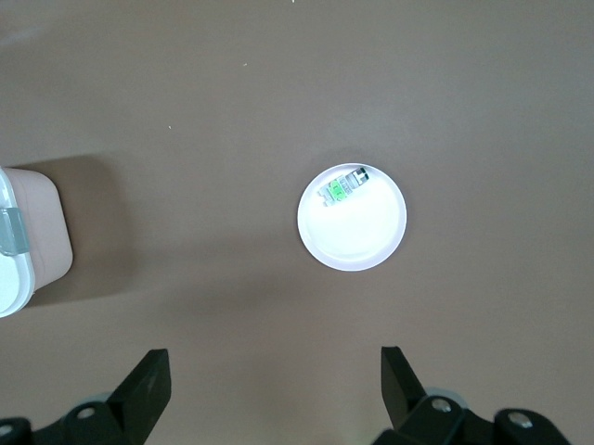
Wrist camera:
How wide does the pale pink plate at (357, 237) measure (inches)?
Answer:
7.3 in
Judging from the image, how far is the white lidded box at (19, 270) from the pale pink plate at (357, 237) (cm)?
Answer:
51.4 cm
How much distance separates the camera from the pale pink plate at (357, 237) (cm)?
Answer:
62.8 cm
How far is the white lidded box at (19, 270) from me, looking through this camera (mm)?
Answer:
502 mm
